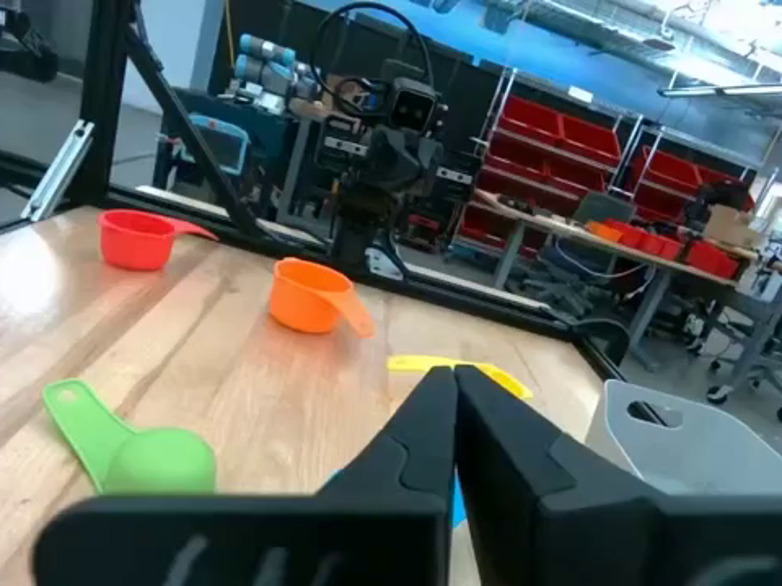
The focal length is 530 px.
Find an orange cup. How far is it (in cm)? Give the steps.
Pixel: (315, 298)
Edges: (273, 291), (362, 303)
Apparent size = √((362 - 273)² + (303 - 291)²) = 90 px
Real size ≈ 9.1 cm
Depth = focal length × real size / apparent size = 530 × 9.1 / 90 = 53.6 cm
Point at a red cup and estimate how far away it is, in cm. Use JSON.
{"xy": [137, 233], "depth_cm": 53.4}
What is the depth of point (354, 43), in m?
3.66
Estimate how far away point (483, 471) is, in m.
0.08
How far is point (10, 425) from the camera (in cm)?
30.7
